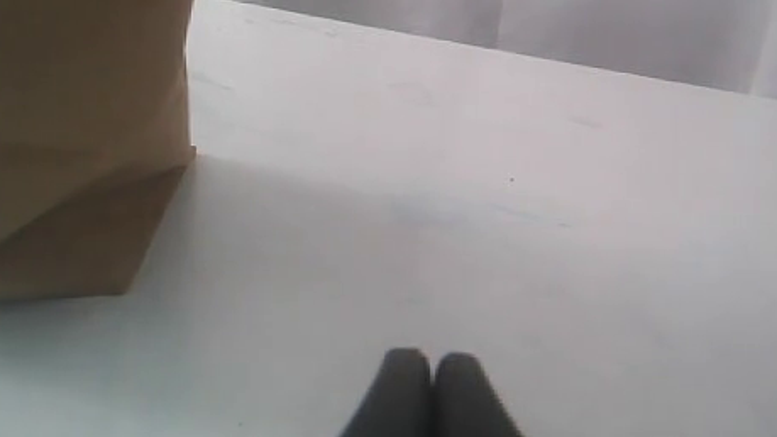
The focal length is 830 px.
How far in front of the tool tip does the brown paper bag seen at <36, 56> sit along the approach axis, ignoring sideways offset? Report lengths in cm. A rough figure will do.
Around 21cm forward.
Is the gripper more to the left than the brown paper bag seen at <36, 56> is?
no
